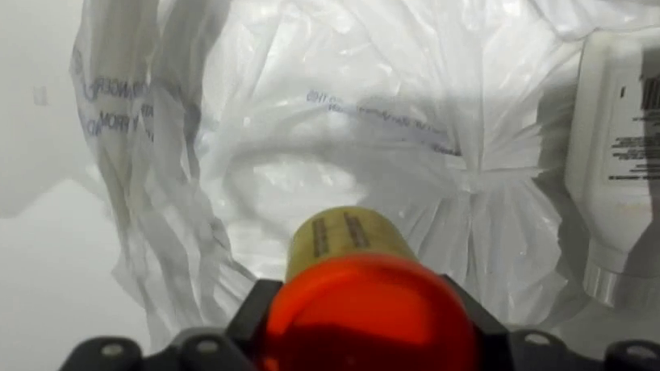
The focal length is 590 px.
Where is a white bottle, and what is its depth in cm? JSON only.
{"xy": [644, 157], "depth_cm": 22.8}
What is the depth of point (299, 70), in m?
0.269
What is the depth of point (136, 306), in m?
0.358
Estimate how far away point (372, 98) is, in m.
0.266
